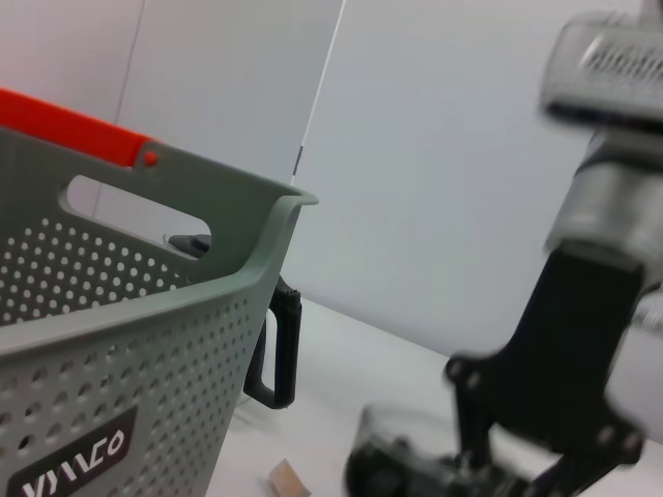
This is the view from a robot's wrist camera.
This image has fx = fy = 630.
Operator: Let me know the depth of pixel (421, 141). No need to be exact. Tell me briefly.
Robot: Pixel (421, 141) has a depth from the camera of 82 cm.
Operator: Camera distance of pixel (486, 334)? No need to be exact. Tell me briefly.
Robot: The photo places pixel (486, 334) at a depth of 82 cm.
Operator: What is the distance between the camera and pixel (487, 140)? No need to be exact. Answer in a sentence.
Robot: The distance from the camera to pixel (487, 140) comes out to 80 cm.
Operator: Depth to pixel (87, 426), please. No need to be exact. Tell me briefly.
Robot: Looking through the camera, pixel (87, 426) is about 20 cm away.
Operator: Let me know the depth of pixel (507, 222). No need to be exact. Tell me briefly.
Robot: Measured from the camera, pixel (507, 222) is 80 cm away.
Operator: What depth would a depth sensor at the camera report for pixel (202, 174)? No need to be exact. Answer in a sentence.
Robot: Seen from the camera, pixel (202, 174) lies at a depth of 38 cm.
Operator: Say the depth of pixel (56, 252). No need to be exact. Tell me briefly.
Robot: Pixel (56, 252) is at a depth of 41 cm.
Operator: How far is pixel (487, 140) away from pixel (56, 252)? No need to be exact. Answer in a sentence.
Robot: Pixel (56, 252) lies at a distance from pixel (487, 140) of about 56 cm.
